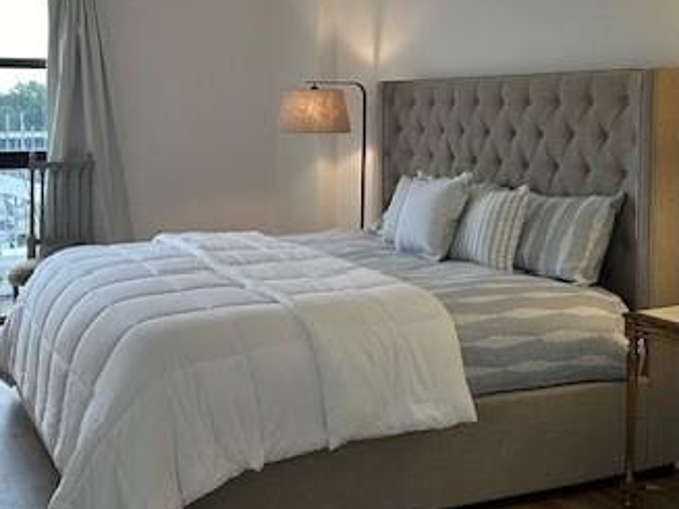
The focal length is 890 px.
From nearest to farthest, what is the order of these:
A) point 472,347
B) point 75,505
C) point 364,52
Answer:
point 75,505
point 472,347
point 364,52

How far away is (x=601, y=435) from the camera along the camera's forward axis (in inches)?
139

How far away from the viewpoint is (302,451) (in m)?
2.88

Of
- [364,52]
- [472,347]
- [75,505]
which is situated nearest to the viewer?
[75,505]

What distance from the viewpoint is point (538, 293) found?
3.53 metres

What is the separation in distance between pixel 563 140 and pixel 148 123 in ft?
10.3

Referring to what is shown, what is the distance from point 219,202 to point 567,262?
3292 millimetres

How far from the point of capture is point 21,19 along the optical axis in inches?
224

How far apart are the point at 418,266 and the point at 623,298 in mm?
858

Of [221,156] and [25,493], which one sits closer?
[25,493]

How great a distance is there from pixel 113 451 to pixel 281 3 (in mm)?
4418

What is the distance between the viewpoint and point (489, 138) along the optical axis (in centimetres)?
445

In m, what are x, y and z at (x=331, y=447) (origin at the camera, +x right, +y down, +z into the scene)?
(-0.03, 0.61, 2.92)

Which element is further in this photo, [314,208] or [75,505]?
[314,208]

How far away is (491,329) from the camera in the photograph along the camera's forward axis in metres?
3.30

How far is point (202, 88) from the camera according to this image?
247 inches

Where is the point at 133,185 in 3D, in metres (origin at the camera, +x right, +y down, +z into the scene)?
(-1.43, -0.47, 6.10)

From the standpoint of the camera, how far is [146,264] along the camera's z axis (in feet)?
12.2

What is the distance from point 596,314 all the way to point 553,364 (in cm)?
29

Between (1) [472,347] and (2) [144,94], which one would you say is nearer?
(1) [472,347]

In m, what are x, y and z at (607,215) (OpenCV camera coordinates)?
(1.08, -0.16, 3.70)

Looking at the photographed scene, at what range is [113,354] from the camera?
2854 millimetres

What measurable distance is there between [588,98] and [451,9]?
1.25 m
